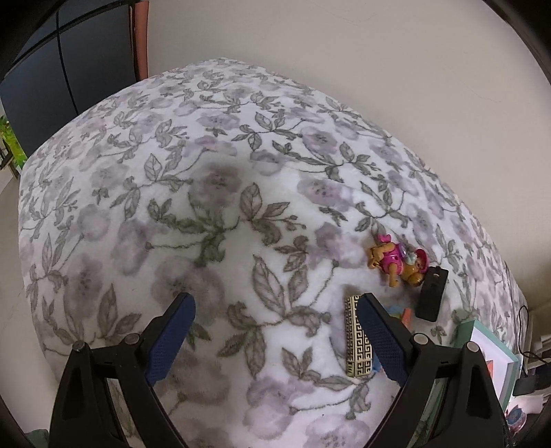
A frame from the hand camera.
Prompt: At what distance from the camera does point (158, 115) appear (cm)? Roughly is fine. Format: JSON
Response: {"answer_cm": 29}

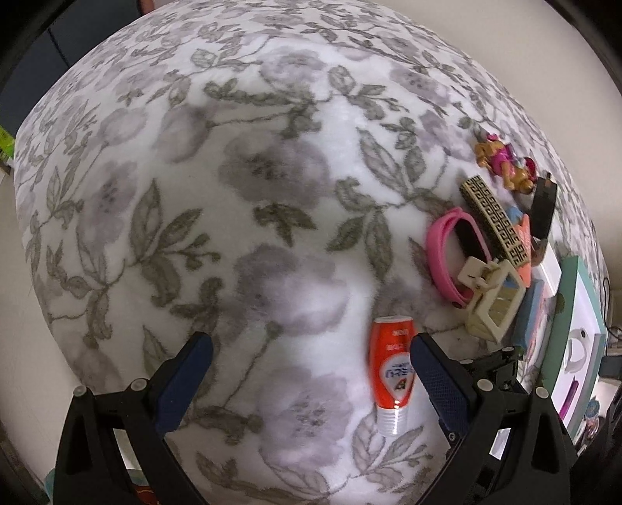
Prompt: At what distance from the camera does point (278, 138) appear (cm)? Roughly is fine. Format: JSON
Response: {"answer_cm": 14}

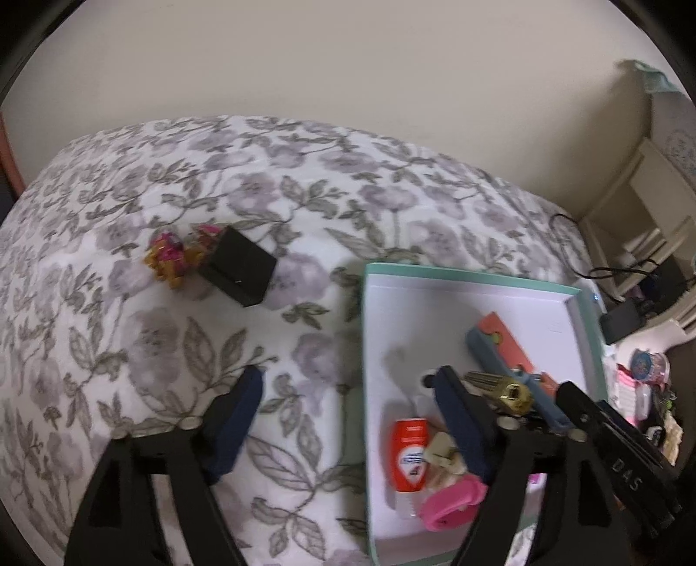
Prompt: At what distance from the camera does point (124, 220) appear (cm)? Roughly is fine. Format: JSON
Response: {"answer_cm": 22}

